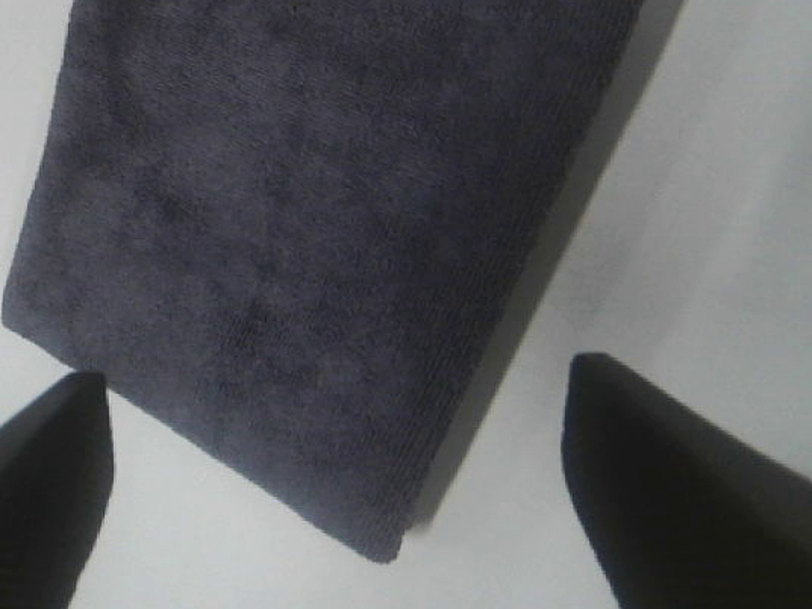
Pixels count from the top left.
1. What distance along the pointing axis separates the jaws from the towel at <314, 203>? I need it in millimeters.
79
